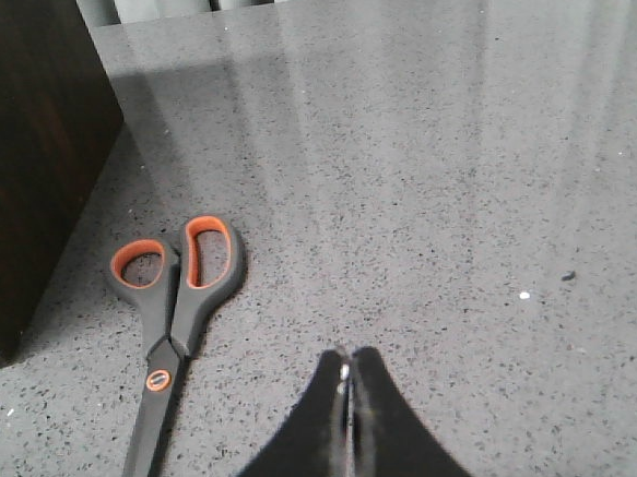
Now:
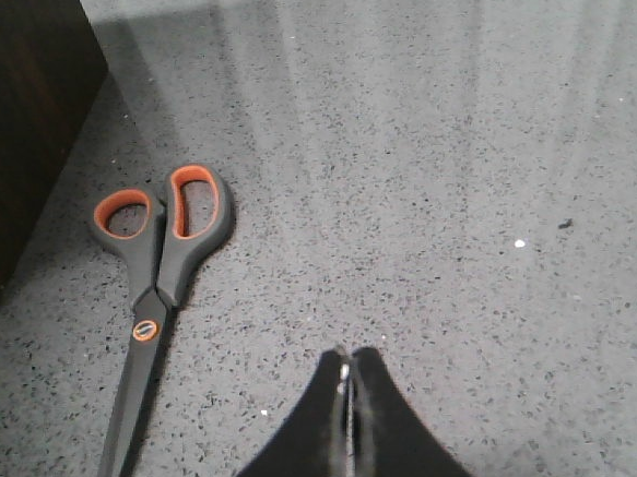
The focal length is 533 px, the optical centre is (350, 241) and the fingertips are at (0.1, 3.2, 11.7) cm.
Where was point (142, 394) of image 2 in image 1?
[154, 445]
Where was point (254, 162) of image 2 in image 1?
[265, 212]
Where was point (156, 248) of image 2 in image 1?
[170, 297]
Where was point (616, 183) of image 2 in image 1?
[617, 236]
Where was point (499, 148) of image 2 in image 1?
[503, 200]
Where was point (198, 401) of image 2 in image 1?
[209, 452]
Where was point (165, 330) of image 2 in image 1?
[177, 380]
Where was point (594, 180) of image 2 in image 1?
[596, 233]
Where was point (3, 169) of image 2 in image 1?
[25, 220]
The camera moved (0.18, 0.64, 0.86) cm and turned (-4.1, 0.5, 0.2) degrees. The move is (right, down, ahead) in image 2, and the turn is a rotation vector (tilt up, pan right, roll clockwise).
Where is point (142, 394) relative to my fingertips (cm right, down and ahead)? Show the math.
Match in image 1: (154, 445)
Lens distortion: small
With the camera's turn undone = (154, 445) rotated by (4.1, -0.5, -0.2) degrees = (154, 404)
Parallax in x = 154 - 142 = 12 px
Pixels from centre = 154 - 350 = -196 px
Depth = (focal length × move right - pixels from centre × move ahead) / parallax = (533 × 0.18 - (-196) × 0.86) / 12 = (95.94 - (-168.56)) / 12 = 264.5 / 12 = 22.0 cm
Right of the camera = (x - centre x) × depth / focal length = (142 - 350) × 22.0 / 533 = -8.6 cm
Down from the camera = (y - centre y) × depth / focal length = (394 - 241) × 22.0 / 533 = 6.3 cm
From the fingertips = (right, down, depth) - fingertips = (-8.6, 6.3, 22.0) - (0.1, 3.2, 11.7) = (-8.7, 3.1, 10.3) cm
Between the fingers? no
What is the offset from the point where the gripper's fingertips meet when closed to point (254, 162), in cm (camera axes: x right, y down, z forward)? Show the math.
Match in image 1: (265, 212)
Lens distortion: small
With the camera's turn undone = (265, 212) rotated by (4.1, -0.5, -0.2) degrees = (259, 174)
Parallax in y = 174 - 162 = 12 px
Pixels from centre = 174 - 241 = -67 px
Depth = (focal length × move down - pixels from centre × move ahead) / parallax = (533 × 0.64 - (-67) × 0.86) / 12 = (341.12 - (-57.62)) / 12 = 398.74 / 12 = 33.2 cm
Right of the camera = (x - centre x) × depth / focal length = (254 - 350) × 33.2 / 533 = -6.0 cm
Down from the camera = (y - centre y) × depth / focal length = (162 - 241) × 33.2 / 533 = -4.9 cm
From the fingertips = (right, down, depth) - fingertips = (-6.0, -4.9, 33.2) - (0.1, 3.2, 11.7) = (-6.1, -8.1, 21.5) cm
Between the fingers? no
